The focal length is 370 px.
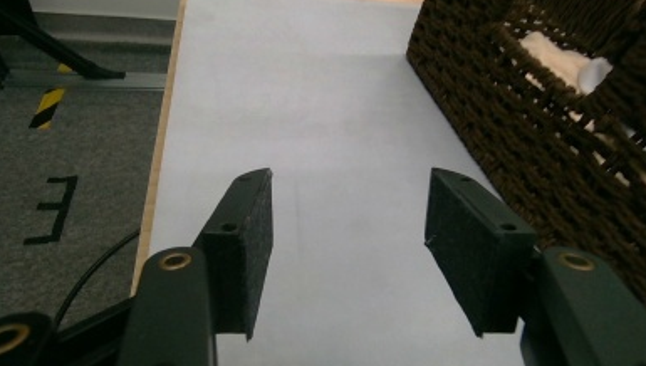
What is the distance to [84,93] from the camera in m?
1.166

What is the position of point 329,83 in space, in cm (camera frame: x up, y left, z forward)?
(8.0, -0.5, 29.2)

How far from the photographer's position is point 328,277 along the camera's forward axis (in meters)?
0.182

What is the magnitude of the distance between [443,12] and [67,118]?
1192mm

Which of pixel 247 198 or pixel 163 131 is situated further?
pixel 163 131

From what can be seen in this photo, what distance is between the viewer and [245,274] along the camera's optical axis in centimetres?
7.5

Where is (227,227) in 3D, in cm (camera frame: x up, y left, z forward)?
(-0.9, 2.0, 7.6)

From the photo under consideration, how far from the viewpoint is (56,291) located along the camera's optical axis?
0.766 meters

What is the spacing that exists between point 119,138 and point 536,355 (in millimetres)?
1201

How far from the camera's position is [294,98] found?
0.891 feet

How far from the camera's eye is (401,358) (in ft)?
0.537

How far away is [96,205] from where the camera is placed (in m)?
0.912

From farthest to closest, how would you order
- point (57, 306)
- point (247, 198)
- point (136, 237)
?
point (136, 237) > point (57, 306) > point (247, 198)

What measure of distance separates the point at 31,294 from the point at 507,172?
0.934 meters

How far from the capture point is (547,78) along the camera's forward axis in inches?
7.81

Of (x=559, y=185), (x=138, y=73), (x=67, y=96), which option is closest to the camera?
(x=559, y=185)

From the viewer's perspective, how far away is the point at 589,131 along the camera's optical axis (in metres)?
0.181

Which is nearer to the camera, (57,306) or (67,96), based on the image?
(57,306)

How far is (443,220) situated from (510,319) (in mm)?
27

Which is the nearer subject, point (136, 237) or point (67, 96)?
point (136, 237)

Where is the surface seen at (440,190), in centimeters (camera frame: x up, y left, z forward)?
(-0.2, -3.1, 9.7)

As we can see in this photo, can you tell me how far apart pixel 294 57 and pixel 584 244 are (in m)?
0.240

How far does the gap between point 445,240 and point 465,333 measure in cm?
10.7
